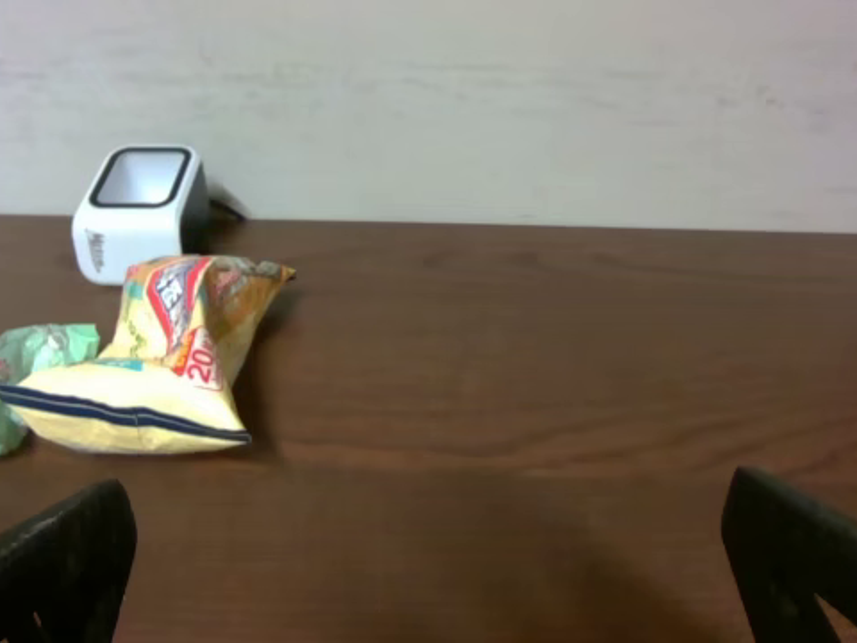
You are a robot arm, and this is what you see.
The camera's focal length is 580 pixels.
<question>How far apart are the fingertips and the chip bag at (x=140, y=400)?</question>
<answer>From the end effector fingertips to the chip bag at (x=140, y=400) it is 23.8cm.</answer>
